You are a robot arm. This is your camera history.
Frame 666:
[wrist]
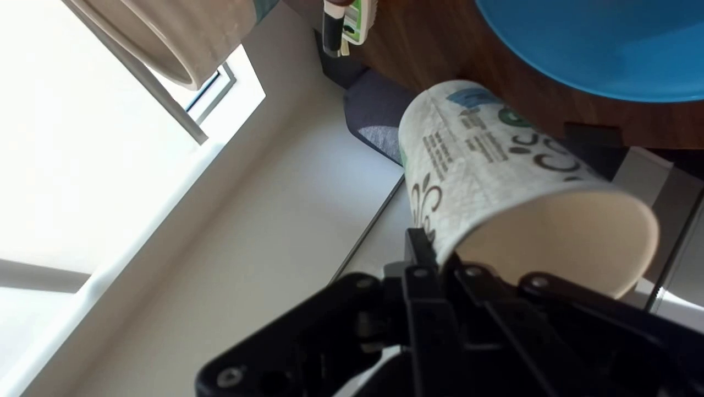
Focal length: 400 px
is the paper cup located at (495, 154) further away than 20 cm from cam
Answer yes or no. no
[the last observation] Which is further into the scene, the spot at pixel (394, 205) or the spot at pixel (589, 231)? the spot at pixel (394, 205)
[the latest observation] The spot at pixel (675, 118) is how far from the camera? about 31.4 cm
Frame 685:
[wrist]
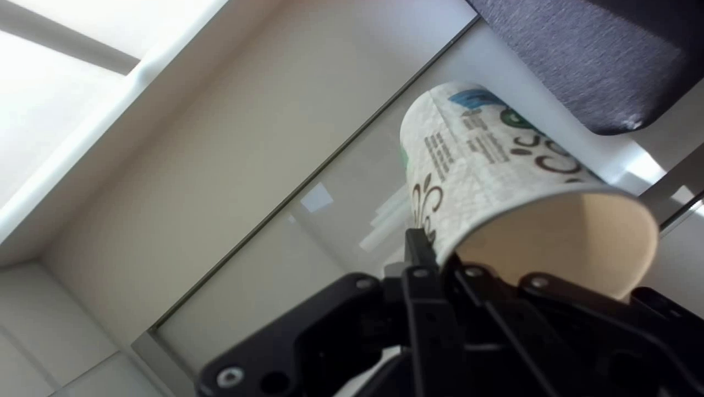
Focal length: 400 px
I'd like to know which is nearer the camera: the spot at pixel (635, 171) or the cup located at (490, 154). the cup located at (490, 154)
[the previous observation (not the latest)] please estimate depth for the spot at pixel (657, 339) about 9.6 cm
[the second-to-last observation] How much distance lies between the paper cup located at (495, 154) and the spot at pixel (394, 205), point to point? about 138.1 cm
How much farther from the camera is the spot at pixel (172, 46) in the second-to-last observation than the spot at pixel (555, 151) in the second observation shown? 13.0 cm
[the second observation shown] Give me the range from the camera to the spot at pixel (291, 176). about 145.4 cm
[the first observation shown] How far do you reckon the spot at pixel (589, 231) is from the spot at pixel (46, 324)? about 145.5 cm
